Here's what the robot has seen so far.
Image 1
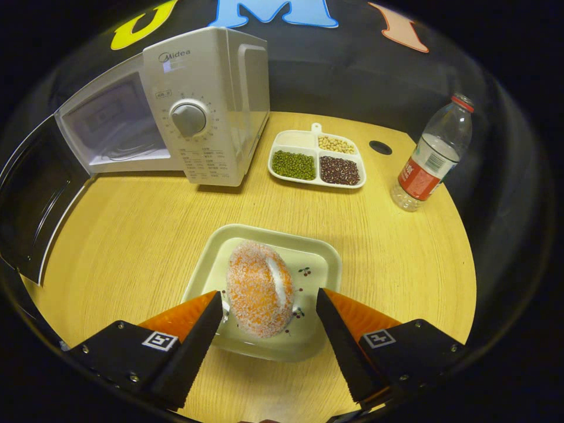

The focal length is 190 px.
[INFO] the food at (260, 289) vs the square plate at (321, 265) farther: The square plate
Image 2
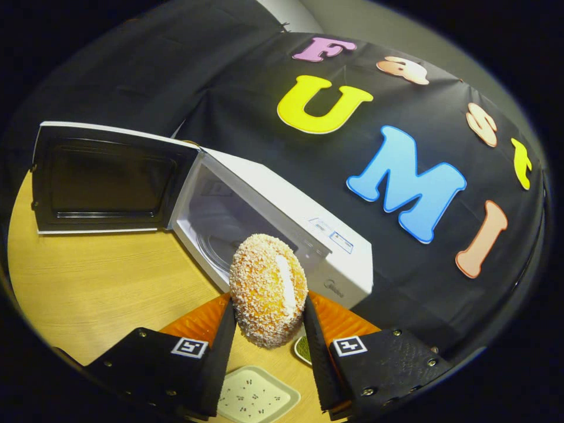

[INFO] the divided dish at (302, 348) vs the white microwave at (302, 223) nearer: The white microwave
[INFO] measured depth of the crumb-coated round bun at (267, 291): 10.9 centimetres
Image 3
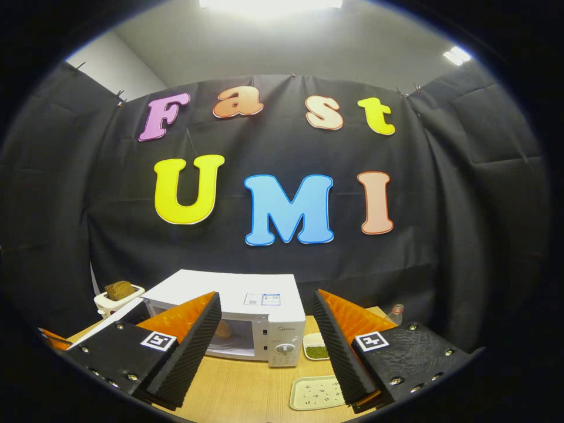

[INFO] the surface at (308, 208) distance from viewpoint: 70.7 centimetres
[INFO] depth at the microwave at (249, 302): 39.0 centimetres
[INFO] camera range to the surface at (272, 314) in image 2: 10.1 centimetres
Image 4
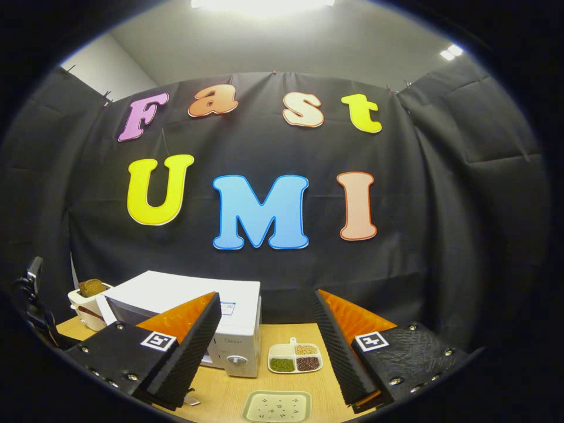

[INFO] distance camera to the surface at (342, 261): 65.2 centimetres
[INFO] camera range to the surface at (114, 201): 56.3 centimetres
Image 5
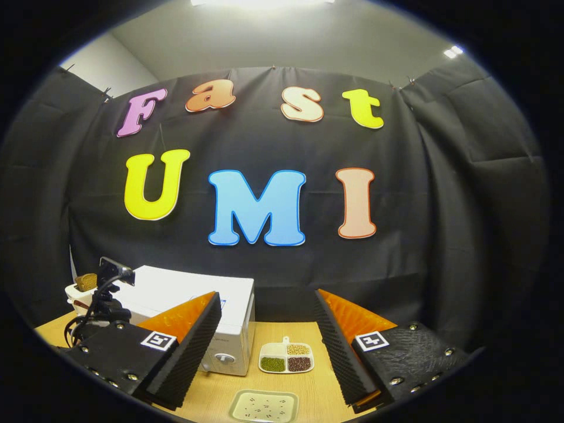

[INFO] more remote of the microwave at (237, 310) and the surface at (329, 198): The surface at (329, 198)
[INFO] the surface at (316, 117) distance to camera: 68.0 centimetres
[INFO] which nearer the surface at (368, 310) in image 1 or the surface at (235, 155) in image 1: The surface at (368, 310) in image 1
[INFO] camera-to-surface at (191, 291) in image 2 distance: 31.9 centimetres
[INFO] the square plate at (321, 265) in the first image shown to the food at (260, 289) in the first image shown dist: 8.7 centimetres
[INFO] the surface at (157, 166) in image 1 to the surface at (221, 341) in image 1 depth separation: 11.3 centimetres
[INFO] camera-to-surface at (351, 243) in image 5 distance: 64.7 centimetres
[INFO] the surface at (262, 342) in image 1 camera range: 14.8 centimetres
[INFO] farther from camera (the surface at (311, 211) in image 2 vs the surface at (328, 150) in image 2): The surface at (328, 150) in image 2
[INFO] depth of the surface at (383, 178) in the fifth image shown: 67.6 centimetres
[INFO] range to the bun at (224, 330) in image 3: 44.5 centimetres
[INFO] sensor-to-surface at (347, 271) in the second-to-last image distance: 64.6 centimetres
